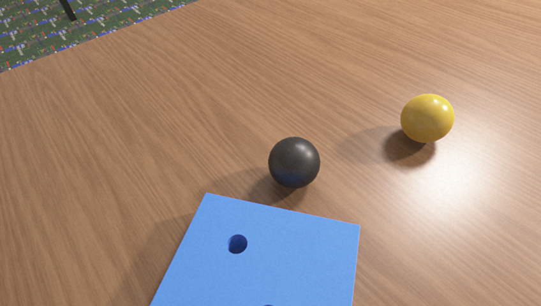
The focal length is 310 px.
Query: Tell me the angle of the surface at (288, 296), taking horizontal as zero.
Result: 0 degrees
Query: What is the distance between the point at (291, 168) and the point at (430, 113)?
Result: 12.8cm
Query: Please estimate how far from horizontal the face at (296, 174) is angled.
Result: 65 degrees
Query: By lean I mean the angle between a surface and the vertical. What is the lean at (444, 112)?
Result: 52 degrees
